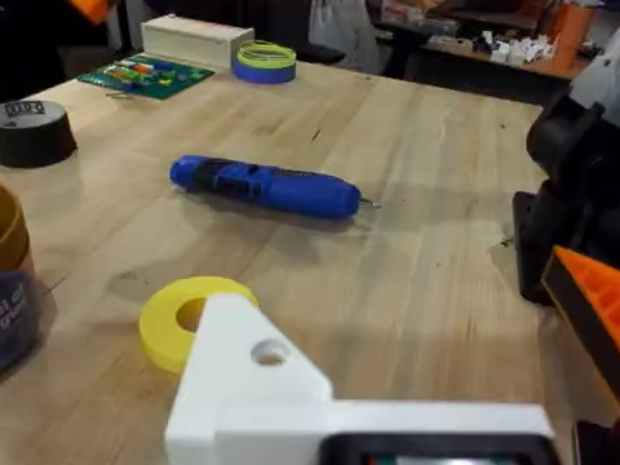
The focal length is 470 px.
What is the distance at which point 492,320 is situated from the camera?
15.53 inches

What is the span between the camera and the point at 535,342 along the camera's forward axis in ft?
1.242

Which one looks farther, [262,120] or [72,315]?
[262,120]

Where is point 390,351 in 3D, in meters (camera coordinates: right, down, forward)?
(0.062, 0.092, 0.359)

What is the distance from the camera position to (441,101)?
2.759 feet

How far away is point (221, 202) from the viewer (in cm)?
51.8

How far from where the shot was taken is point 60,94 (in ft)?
2.407

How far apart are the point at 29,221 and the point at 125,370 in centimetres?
22.2

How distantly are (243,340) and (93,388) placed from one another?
0.235 m

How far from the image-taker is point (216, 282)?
0.389 metres

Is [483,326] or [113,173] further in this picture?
[113,173]

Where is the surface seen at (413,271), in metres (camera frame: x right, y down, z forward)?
(0.099, 0.037, 0.440)

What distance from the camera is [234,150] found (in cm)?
62.3

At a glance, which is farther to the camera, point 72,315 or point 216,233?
point 216,233

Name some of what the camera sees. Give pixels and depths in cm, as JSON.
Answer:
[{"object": "yellow disc", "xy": [185, 317], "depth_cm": 36.8}]

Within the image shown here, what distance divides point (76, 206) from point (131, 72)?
413 millimetres

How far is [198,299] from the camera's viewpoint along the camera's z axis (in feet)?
1.227

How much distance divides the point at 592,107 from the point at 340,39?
128.4 centimetres
